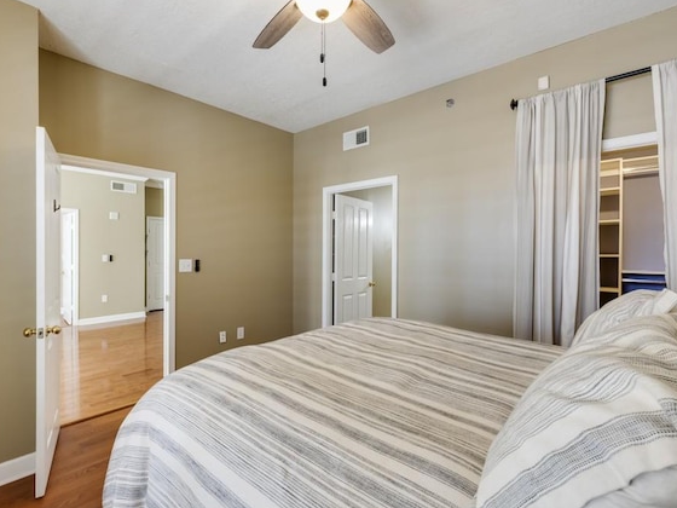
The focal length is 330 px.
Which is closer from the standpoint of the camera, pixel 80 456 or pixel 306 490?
pixel 306 490

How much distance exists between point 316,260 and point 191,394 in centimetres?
287

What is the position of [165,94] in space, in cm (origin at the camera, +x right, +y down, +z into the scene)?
(-162, -148, 296)

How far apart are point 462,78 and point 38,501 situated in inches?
160

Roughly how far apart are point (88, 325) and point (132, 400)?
3.59m

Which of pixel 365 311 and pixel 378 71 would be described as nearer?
pixel 378 71

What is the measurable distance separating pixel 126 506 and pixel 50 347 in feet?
3.89

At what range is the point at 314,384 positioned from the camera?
121 cm

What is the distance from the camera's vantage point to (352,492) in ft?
2.35

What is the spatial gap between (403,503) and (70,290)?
676 centimetres

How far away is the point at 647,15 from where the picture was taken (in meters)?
2.13

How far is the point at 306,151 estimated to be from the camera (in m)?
4.07

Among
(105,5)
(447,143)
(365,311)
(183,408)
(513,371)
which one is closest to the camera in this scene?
(183,408)

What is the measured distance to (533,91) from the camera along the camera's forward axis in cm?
254

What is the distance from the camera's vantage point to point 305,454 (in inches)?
32.5

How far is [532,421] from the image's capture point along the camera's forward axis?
0.62m

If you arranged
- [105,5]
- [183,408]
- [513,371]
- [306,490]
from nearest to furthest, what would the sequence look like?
[306,490] → [183,408] → [513,371] → [105,5]

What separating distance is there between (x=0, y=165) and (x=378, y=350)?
2348 millimetres

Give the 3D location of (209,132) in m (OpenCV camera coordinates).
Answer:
(-1.34, -1.25, 3.31)

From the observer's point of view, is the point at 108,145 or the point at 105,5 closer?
the point at 105,5

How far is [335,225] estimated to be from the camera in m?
3.95

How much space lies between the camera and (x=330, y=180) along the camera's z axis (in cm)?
382

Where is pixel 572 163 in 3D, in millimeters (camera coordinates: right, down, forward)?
(1601, -619, 2331)
